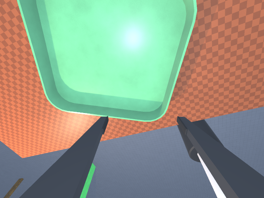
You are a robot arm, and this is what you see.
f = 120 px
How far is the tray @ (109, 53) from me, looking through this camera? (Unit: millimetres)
Roughly 220 mm
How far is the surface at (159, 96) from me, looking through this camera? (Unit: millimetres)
Roughly 258 mm
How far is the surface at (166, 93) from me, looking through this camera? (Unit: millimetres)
Roughly 241 mm
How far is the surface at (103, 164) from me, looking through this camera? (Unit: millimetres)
Roughly 1676 mm
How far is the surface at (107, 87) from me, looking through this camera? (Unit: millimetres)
Roughly 255 mm
